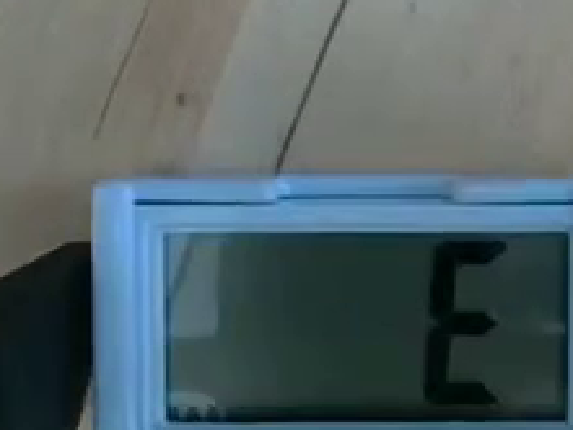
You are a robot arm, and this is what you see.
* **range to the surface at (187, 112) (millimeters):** 104
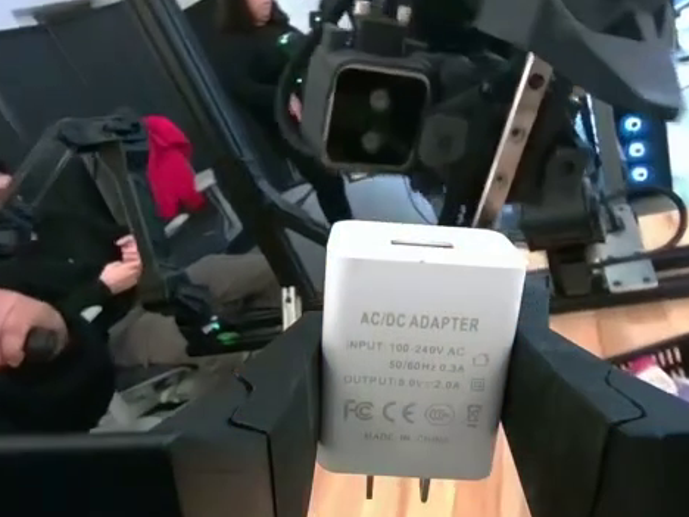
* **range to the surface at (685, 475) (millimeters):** 49
